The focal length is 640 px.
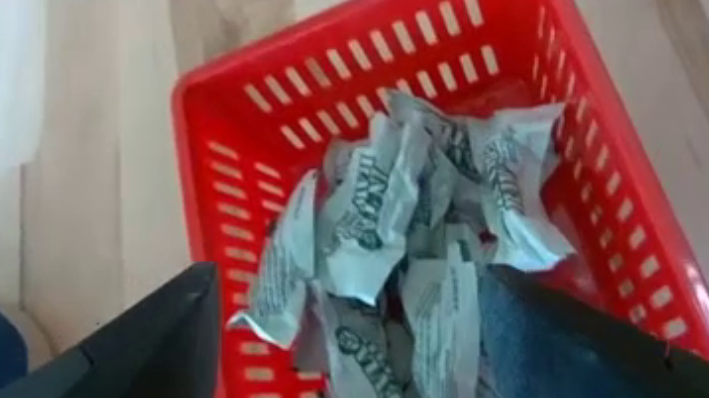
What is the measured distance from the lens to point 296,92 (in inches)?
7.87

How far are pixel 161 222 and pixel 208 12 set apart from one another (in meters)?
0.093

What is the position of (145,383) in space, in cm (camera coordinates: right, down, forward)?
(-2.2, 2.0, 6.7)

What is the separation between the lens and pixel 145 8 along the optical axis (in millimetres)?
283

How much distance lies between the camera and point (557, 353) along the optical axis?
8.4 centimetres

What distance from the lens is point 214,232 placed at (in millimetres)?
180

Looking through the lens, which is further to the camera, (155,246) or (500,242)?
(155,246)

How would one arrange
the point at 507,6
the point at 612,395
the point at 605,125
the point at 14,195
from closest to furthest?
the point at 612,395 → the point at 605,125 → the point at 507,6 → the point at 14,195

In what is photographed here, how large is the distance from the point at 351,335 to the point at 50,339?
15.3cm

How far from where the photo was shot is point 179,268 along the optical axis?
0.786 ft

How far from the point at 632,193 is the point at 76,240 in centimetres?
21.1

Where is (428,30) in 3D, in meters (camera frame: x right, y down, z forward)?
(0.021, -0.049, 0.189)

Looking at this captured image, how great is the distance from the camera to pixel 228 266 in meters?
0.180

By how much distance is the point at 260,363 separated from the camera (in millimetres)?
176

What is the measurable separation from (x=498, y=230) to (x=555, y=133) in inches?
1.75

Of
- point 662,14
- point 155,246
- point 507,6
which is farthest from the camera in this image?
point 155,246

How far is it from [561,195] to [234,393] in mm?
111

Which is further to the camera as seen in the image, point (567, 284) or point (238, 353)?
point (567, 284)

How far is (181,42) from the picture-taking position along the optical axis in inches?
10.64

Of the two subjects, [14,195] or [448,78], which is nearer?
[448,78]

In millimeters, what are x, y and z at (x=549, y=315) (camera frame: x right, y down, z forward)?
(25, 15, 87)

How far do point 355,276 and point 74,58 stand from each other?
7.95 inches

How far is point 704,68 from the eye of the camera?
199 millimetres
